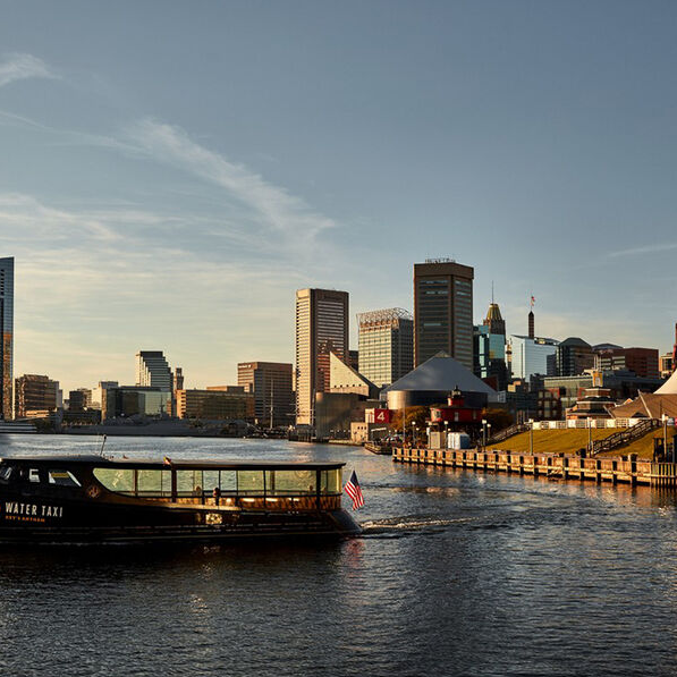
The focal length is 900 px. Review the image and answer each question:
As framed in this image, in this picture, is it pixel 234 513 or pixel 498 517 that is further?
pixel 498 517

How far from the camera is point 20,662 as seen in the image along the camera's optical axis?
102 feet

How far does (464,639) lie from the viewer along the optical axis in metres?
34.7

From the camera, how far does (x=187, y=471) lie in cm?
5729

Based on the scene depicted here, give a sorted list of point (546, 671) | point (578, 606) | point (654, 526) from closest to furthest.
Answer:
point (546, 671) → point (578, 606) → point (654, 526)

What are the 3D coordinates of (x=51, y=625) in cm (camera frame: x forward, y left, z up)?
(3610, 1164, -1166)

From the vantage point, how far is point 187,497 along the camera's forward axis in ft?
187

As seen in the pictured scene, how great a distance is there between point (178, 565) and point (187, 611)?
37.7 feet

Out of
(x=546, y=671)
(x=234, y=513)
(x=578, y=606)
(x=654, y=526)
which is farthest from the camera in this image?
(x=654, y=526)

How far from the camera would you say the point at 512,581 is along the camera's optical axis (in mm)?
46790

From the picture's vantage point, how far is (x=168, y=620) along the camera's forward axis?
37004mm

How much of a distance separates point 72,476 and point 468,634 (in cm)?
2890

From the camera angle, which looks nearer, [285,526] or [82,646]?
[82,646]

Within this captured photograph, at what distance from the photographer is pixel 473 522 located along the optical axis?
72.6m

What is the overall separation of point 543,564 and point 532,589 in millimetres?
7781

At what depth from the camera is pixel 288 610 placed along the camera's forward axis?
129 ft

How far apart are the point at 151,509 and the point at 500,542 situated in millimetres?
23516

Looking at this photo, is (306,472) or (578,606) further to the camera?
(306,472)

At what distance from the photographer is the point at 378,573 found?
160 ft

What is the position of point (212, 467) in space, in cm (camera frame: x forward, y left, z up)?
(5775, 812, -837)

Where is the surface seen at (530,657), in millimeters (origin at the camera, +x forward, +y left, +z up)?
(32132, -6879, -11460)

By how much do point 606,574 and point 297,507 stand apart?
20.5m

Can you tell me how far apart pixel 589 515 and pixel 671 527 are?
9.81m
